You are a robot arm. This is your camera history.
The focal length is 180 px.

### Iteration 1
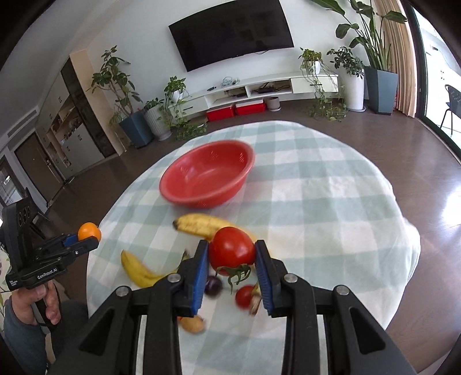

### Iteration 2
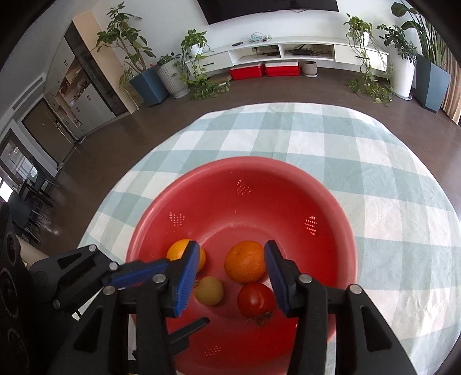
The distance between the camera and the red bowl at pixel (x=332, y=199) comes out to 11 centimeters.
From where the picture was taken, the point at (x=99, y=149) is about 206 centimeters away.
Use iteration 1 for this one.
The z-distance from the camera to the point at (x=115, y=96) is 203 centimeters.
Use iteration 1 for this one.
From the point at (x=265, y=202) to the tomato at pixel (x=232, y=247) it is 20 centimeters.
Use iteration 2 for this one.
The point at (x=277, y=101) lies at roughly 116 centimeters from the camera.
